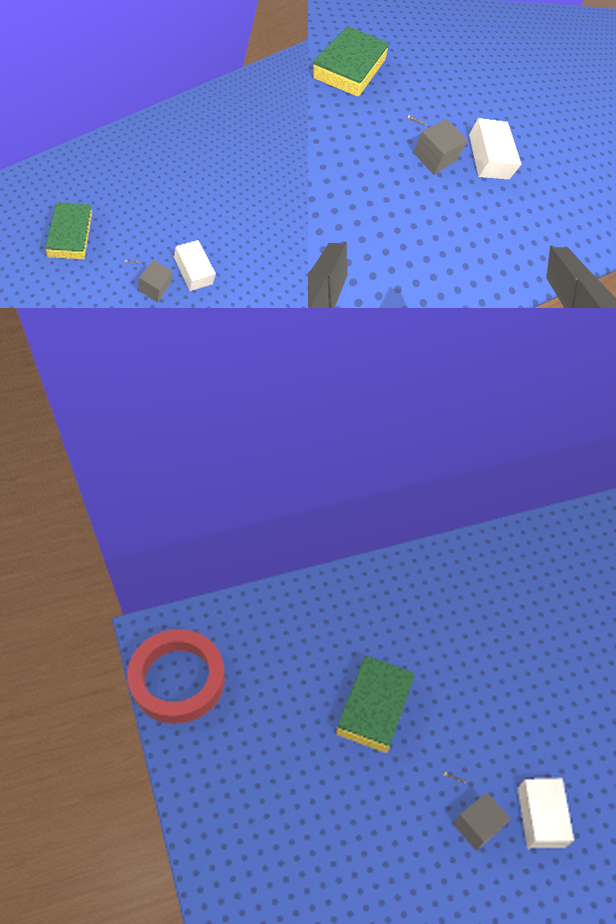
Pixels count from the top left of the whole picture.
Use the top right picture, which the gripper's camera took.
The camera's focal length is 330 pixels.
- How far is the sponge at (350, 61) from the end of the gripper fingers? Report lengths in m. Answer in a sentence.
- From the end effector fingertips to the sponge at (350, 61) it is 0.322 metres.
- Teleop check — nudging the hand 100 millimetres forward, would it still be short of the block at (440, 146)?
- Yep.
